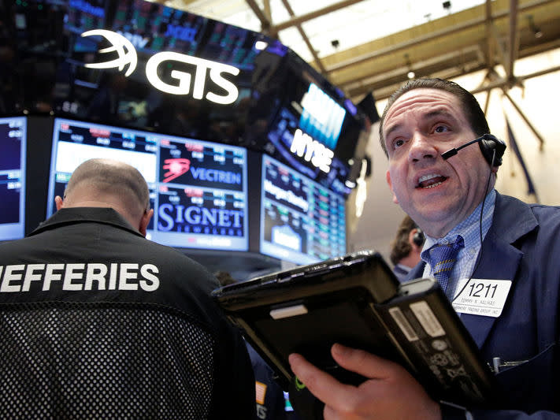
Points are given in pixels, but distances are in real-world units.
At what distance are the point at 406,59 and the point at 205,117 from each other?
4.32 m

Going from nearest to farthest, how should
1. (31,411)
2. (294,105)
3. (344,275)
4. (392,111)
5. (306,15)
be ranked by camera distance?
(344,275), (31,411), (392,111), (294,105), (306,15)

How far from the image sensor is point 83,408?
48.9 inches

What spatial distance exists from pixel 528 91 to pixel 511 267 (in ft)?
23.4

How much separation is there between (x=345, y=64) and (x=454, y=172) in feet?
18.0

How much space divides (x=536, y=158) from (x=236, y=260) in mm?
5117

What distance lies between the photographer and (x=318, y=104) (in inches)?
164

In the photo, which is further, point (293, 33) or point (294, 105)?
point (293, 33)

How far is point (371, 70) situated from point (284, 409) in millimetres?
5825

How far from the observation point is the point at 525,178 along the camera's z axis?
6761mm

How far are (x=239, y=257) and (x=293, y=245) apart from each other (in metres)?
0.49

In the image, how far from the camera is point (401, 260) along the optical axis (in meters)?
3.73

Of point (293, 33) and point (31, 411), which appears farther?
point (293, 33)

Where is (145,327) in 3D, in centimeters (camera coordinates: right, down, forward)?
(-35, 30, 136)

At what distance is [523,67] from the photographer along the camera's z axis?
7493 mm

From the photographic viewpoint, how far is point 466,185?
53.7 inches

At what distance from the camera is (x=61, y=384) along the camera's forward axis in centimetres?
125

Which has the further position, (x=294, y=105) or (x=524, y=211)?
(x=294, y=105)

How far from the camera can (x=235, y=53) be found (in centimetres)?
362

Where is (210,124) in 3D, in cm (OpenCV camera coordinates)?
(-47, -58, 358)

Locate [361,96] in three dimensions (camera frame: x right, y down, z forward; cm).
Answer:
(121, -170, 786)

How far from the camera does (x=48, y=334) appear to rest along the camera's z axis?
4.20 ft

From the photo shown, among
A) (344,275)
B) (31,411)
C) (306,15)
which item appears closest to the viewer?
(344,275)
